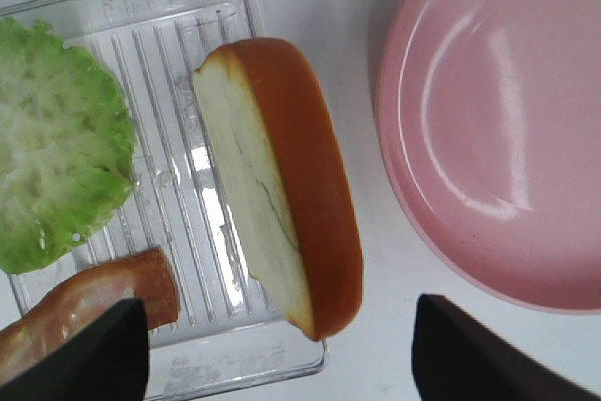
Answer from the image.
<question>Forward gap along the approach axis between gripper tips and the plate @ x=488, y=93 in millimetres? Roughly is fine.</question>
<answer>Looks like 155 mm.</answer>
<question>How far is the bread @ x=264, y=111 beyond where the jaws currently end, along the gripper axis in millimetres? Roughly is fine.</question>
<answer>30 mm or so.</answer>
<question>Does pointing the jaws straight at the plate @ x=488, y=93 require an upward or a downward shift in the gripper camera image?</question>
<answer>Go up to aim at the plate @ x=488, y=93.</answer>
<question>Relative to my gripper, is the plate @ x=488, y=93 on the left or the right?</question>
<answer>Confirmed: right.</answer>
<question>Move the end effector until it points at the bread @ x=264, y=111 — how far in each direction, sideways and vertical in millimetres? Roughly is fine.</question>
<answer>Shift it 3 mm to the left and 48 mm up.</answer>
